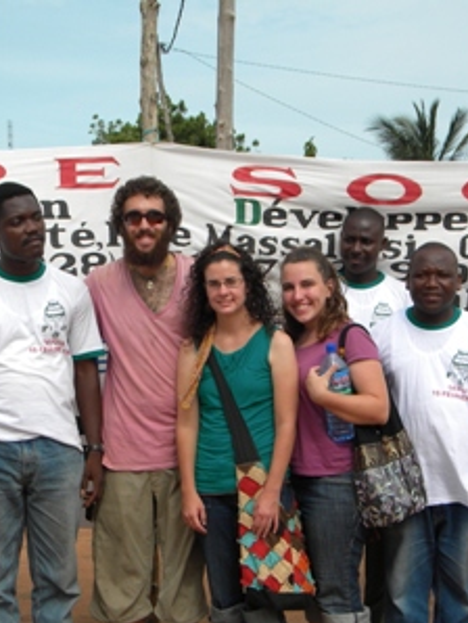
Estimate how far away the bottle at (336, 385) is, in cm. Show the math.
Opposite edges: (332, 341), (343, 443)
Actual size ≈ 33.5 cm
Size in pixels = √((343 - 332)² + (443 - 341)²) = 103 px
Focal length ≈ 1170 px
Distance from the camera = focal length · actual size / size in pixels = 1170 · 33.5 / 103 = 380.5 cm
